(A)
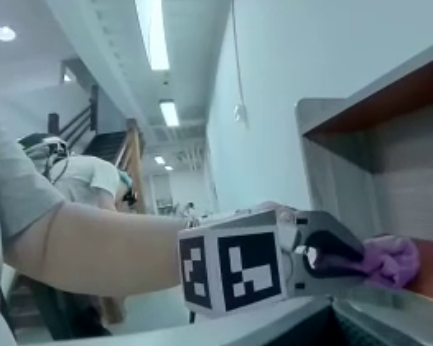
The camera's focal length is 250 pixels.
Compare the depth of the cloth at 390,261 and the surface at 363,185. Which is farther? the surface at 363,185
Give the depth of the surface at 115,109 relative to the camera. 4.21 m
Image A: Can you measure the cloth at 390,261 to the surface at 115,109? 4.51 m
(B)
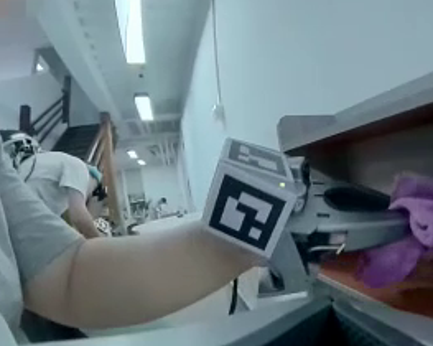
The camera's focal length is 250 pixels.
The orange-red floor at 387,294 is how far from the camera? 0.22 m
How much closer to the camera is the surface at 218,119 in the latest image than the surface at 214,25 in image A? 0.87 m
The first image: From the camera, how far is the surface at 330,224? 0.24 m
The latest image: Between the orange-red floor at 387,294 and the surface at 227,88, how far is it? 1.23 m
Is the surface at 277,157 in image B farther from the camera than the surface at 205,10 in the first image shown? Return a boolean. false
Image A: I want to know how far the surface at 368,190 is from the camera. 0.37 m
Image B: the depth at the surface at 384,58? 0.32 m
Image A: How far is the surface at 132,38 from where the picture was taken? 2.59 m
